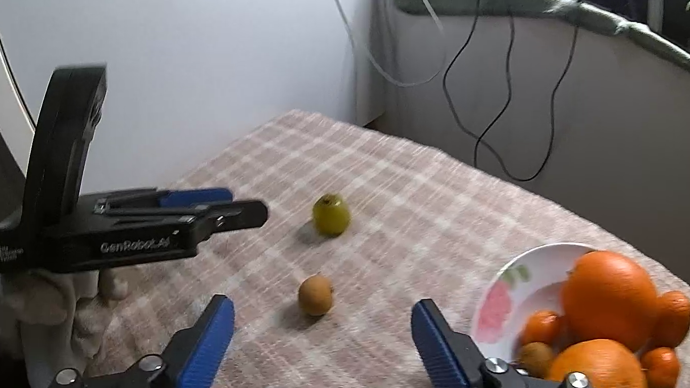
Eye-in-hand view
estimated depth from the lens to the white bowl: 17 cm
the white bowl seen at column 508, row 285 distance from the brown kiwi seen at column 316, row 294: 13 cm
